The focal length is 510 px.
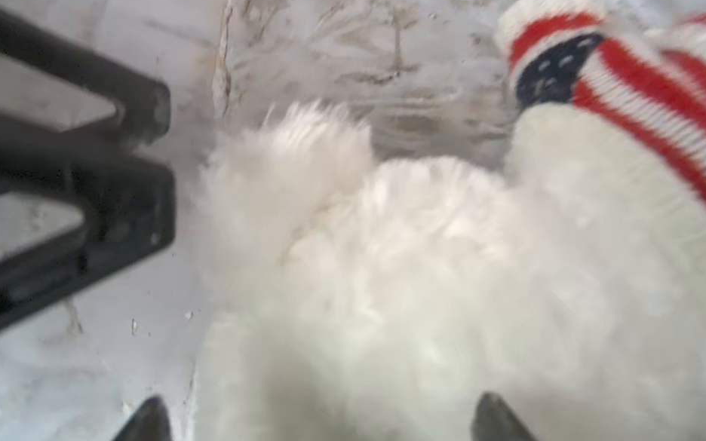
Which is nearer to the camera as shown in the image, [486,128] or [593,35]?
[593,35]

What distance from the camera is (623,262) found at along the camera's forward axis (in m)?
0.126

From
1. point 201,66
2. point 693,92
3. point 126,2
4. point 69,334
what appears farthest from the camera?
point 126,2

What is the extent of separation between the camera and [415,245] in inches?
4.85

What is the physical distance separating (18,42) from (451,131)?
17.8 cm

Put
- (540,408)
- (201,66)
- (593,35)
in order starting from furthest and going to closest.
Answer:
1. (201,66)
2. (593,35)
3. (540,408)

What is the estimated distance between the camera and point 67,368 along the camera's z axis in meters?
0.231

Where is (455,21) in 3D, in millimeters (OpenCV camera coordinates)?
(53, -98, 258)

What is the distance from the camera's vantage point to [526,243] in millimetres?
122

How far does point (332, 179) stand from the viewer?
135mm

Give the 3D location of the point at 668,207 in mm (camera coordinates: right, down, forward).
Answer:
(78, -4, 133)

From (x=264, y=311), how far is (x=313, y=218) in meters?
0.025

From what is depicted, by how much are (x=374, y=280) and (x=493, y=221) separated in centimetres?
3.2

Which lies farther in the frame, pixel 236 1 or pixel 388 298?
pixel 236 1

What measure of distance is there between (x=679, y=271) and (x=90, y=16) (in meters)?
0.314

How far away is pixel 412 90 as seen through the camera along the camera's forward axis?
249 mm

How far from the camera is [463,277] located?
0.386 feet

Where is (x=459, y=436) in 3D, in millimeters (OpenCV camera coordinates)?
(20, 38, 108)

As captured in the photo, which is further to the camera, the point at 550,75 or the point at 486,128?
the point at 486,128

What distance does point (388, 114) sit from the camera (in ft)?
0.810

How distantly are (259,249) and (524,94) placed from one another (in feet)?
0.380

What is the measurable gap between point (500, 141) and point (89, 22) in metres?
0.246

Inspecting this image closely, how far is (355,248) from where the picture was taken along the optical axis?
0.416ft
